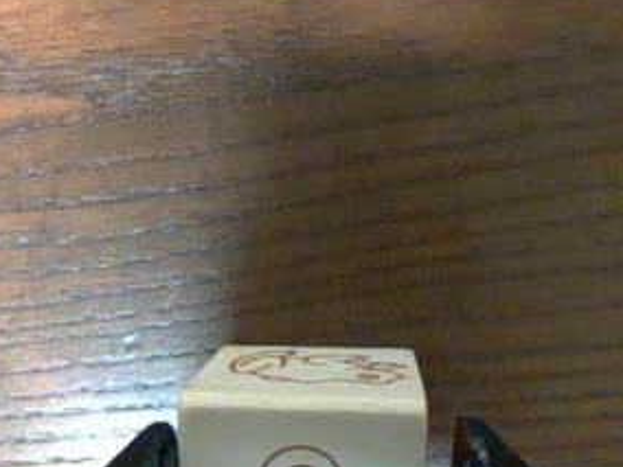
Q1. Find the depth of the spot at [176, 47].
A1. 0.115 m

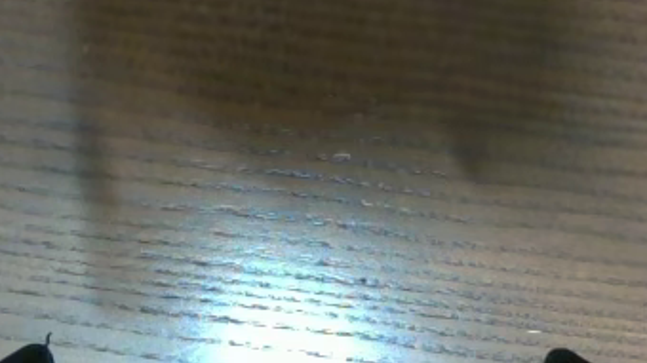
Q2. Find the depth of the spot at [408, 327].
A2. 0.136 m

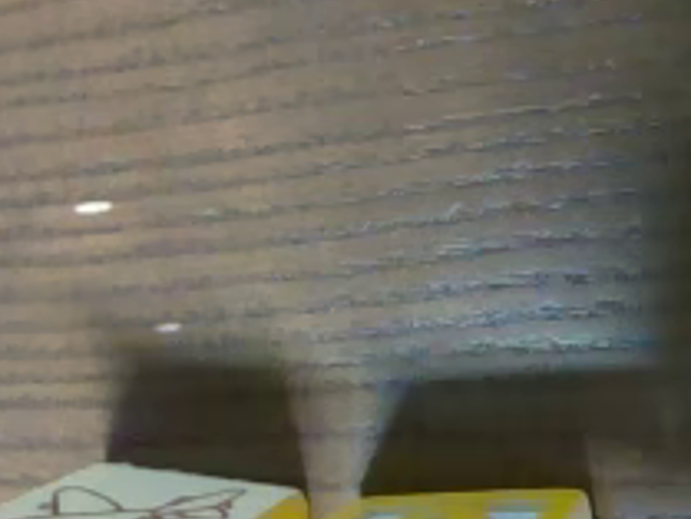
Q3. Find the depth of the spot at [18, 421].
A3. 0.153 m

